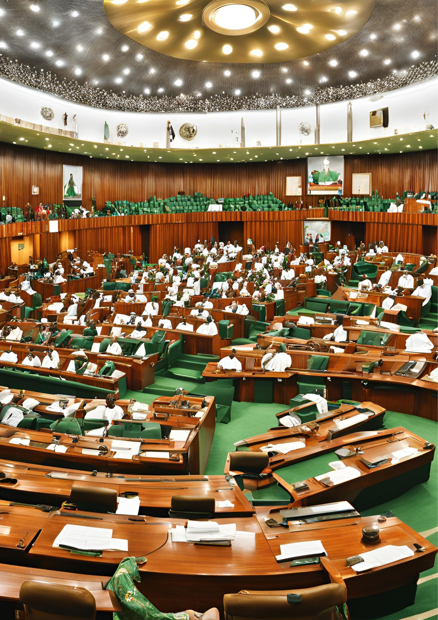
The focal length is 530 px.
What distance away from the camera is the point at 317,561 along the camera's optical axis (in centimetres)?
397

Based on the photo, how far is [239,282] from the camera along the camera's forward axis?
55.9ft

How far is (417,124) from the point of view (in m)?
23.0

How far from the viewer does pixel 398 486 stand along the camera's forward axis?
20.4ft

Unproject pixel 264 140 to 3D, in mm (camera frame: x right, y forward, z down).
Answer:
(2466, 28562, -9121)

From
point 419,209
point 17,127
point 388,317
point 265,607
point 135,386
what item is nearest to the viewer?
point 265,607

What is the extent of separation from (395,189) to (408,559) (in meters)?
25.7

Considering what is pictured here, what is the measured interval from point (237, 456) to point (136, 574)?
207 centimetres

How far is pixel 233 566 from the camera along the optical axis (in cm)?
390

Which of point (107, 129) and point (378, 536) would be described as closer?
point (378, 536)

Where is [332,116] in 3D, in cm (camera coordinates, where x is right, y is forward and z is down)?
(577, 2700, -983)

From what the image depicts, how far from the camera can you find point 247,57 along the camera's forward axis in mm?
20891

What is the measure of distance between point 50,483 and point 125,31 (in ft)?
54.9

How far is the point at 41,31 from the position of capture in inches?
663

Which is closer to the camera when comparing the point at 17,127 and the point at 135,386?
the point at 135,386

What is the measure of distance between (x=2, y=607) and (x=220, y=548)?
158 centimetres

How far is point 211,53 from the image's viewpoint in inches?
807

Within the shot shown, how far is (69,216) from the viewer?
23.8m

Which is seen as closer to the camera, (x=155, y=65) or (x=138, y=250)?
(x=155, y=65)

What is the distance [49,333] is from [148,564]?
8643mm

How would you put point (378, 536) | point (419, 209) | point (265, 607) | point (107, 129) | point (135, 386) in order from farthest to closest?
point (107, 129) > point (419, 209) > point (135, 386) > point (378, 536) > point (265, 607)

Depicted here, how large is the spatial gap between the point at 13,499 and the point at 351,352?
7.08 meters

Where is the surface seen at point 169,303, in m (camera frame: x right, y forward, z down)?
(-1.36, 14.66, -0.19)
